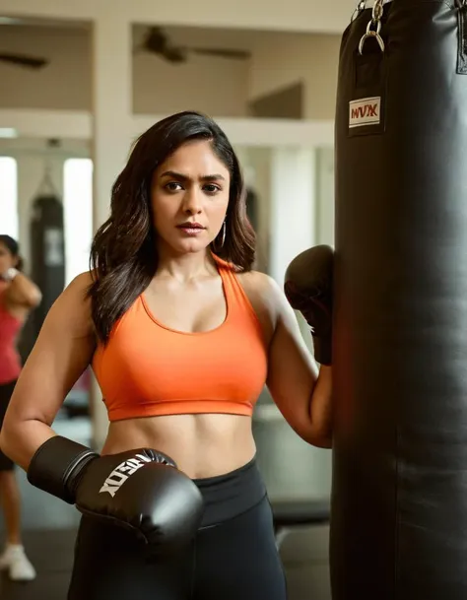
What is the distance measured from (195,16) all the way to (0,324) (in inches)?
67.3

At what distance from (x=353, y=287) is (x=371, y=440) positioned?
247 millimetres

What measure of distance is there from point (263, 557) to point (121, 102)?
2.71m

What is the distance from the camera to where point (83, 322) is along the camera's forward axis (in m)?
1.42

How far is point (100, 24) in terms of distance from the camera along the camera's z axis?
12.0 ft

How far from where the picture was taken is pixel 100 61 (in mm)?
3668

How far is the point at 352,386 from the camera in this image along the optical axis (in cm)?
130

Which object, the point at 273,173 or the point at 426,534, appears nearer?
the point at 426,534

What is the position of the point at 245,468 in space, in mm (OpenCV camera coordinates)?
(23, 308, 1459)

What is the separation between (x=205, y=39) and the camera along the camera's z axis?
6086mm

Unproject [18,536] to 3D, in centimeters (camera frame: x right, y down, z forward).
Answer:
(-86, 94, 318)

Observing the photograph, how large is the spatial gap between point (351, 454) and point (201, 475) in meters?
0.27

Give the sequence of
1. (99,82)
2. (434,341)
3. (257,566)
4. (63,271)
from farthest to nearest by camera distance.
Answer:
(63,271), (99,82), (257,566), (434,341)

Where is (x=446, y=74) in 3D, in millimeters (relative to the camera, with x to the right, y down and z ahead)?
(318, -337, 1190)

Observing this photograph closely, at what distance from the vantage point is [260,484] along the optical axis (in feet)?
4.92

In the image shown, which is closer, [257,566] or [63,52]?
[257,566]

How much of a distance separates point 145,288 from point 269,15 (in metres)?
2.73

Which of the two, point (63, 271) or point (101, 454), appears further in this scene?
point (63, 271)

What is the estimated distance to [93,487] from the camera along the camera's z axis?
50.0 inches

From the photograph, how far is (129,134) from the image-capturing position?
3.71 meters

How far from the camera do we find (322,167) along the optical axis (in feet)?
15.8

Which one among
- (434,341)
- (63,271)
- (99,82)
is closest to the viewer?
(434,341)

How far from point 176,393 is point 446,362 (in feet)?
1.52
